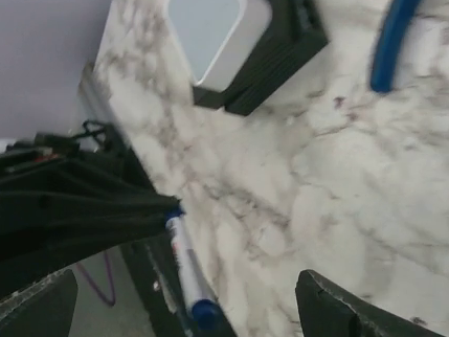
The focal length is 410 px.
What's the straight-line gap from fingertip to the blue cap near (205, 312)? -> 2.1 centimeters
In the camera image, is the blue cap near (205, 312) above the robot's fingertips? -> no
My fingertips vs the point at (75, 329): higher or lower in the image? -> higher
